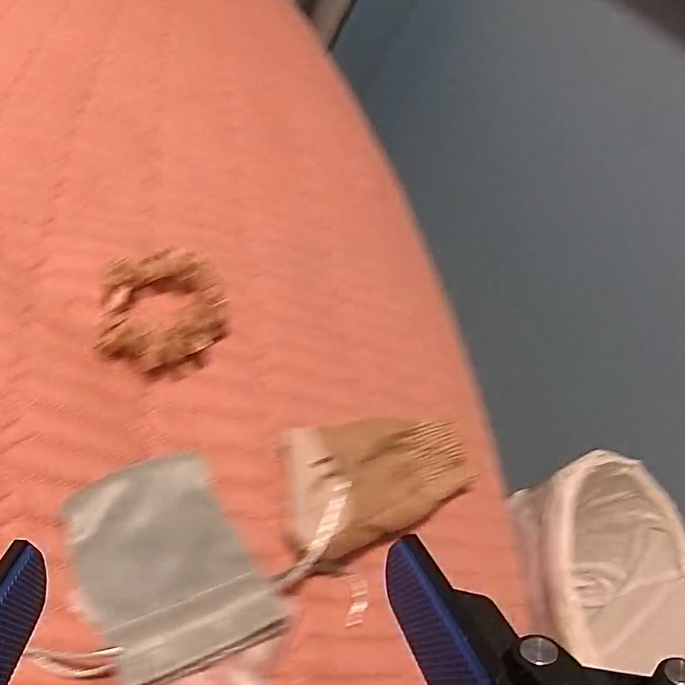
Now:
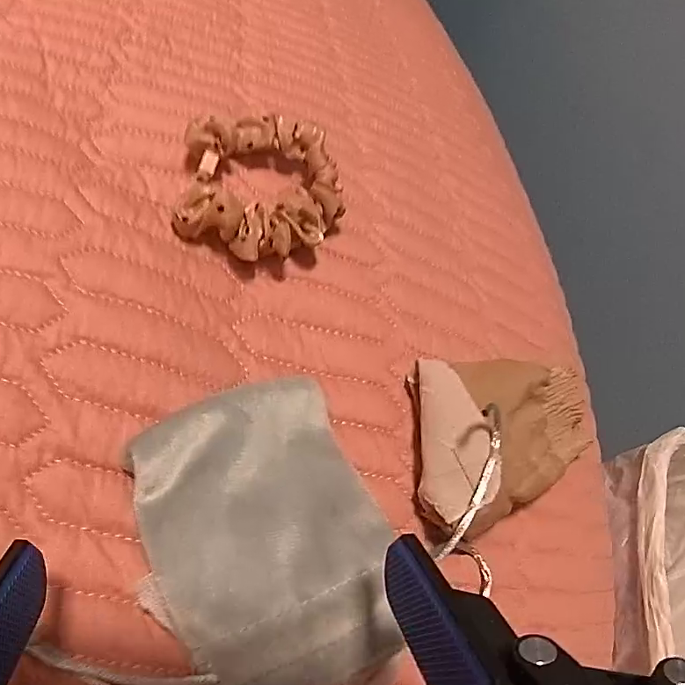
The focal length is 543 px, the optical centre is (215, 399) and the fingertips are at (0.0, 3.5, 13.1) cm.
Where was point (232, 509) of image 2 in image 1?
[133, 544]
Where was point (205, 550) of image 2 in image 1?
[113, 572]
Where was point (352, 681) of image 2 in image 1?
[213, 659]
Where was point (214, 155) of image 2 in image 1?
[126, 288]
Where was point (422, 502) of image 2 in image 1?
[290, 535]
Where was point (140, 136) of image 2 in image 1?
[70, 278]
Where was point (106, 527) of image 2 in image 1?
[50, 560]
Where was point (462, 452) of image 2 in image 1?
[314, 495]
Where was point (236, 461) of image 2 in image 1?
[137, 512]
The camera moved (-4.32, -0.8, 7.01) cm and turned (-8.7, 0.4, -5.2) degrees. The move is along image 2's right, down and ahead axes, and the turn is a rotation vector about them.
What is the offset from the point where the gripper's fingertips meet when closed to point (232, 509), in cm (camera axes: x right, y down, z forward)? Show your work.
Match in image 1: (133, 544)
Lens distortion: small
Corrected for the turn = (133, 544) rotated by (8.7, -0.4, 5.2) degrees = (123, 451)
Shift in x = 123 - 232 = -109 px
Pixels from centre = 123 - 215 = -92 px
Depth = (focal length × move right - pixels from centre × move ahead) / shift = (543 × (-4.32) - (-92) × 7.01) / (-109) = (-2345.76 - (-644.92)) / (-109) = -1700.84 / (-109) = 15.6 cm
Right of the camera = (x - centre x) × depth / focal length = (232 - 215) × 15.6 / 543 = 0.5 cm
Down from the camera = (y - centre y) × depth / focal length = (509 - 399) × 15.6 / 543 = 3.2 cm
Offset = (right, down, depth) - fingertips = (0.5, 3.2, 15.6) - (0.0, 3.5, 13.1) = (0.5, -0.3, 2.5) cm
Between the fingers? no
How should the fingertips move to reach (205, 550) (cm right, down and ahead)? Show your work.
Match in image 1: (113, 572)
Lens distortion: too large to triangulate
Depth by eye ≈ 14.0 cm
Right of the camera = (x - centre x) × depth / focal length = (205 - 215) × 14.0 / 543 = -0.3 cm
Down from the camera = (y - centre y) × depth / focal length = (550 - 399) × 14.0 / 543 = 3.9 cm
Offset = (right, down, depth) - fingertips = (-0.3, 3.9, 14.0) - (0.0, 3.5, 13.1) = (-0.3, 0.4, 0.9) cm
Between the fingers? maybe
